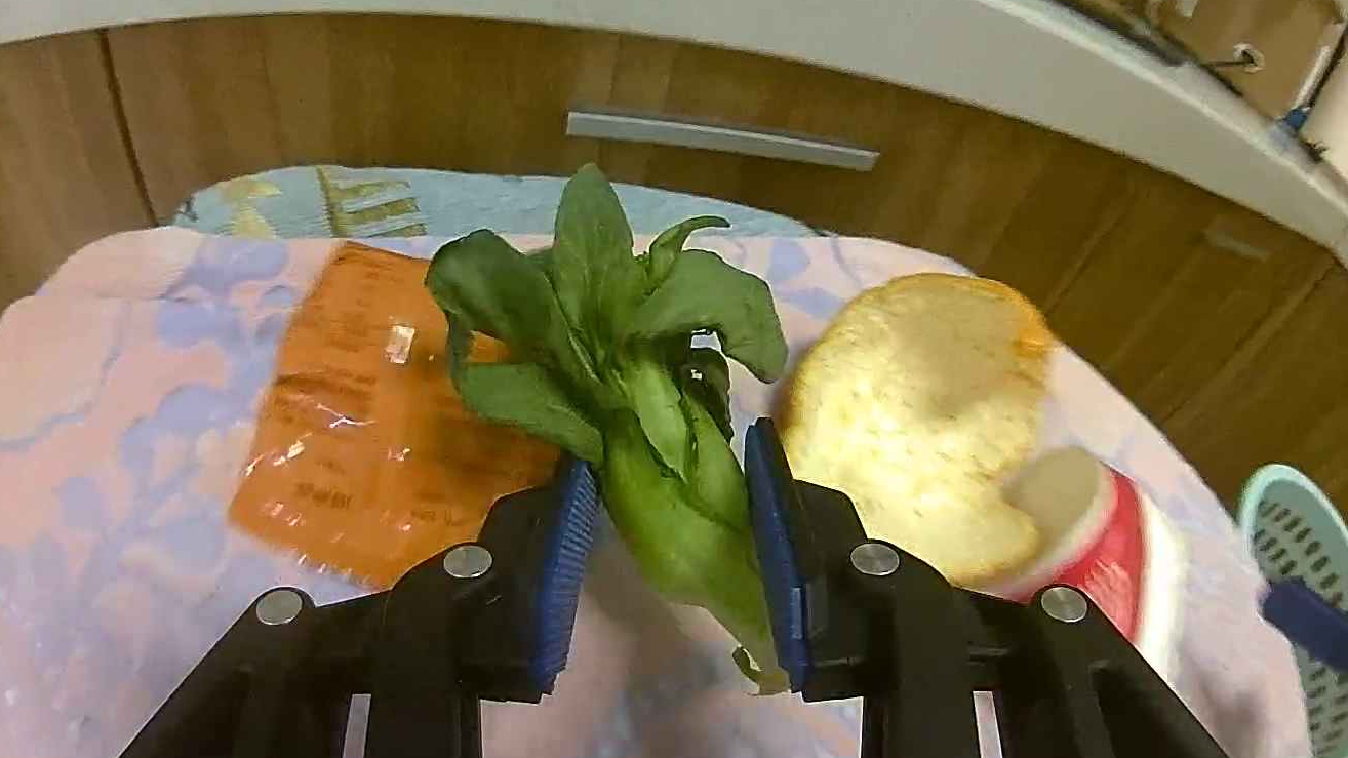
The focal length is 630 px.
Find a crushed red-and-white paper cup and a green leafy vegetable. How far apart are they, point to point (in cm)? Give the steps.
Crushed red-and-white paper cup: at (1095, 552), depth ≈ 11.7 cm
Green leafy vegetable: at (644, 377), depth ≈ 10.9 cm
Difference in the image plane ≈ 11.6 cm
Depth difference = 11.7 − 10.9 = 0.8 cm
Distance = √(difference in the image plane² + depth difference²) = √(11.6² + 0.8²) = 11.6 cm
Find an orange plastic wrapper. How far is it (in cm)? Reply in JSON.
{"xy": [356, 420], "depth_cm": 13.1}
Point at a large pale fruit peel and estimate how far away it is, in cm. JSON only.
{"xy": [920, 420], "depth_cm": 16.6}
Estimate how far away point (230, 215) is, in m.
0.17
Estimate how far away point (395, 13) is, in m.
0.20
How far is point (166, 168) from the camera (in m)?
0.23
